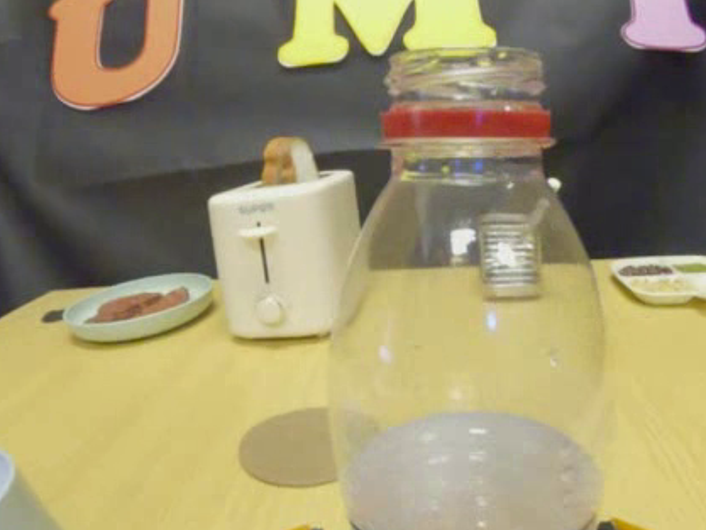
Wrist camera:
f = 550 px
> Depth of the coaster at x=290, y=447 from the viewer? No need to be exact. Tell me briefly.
Approximately 33 cm.
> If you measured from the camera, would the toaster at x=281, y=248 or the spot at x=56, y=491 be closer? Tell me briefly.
Going with the spot at x=56, y=491.
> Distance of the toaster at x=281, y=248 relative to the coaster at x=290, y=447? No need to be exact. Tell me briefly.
Estimated: 24 cm.
